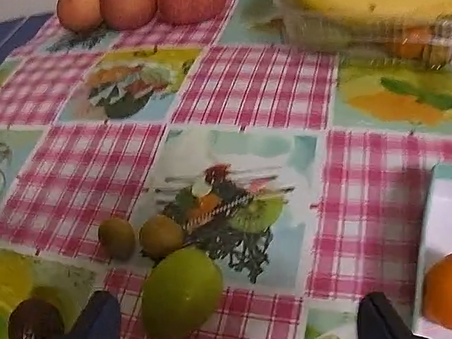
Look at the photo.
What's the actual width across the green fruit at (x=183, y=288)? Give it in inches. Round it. 2 inches.
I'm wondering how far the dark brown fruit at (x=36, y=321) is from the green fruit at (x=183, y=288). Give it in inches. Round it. 4 inches.
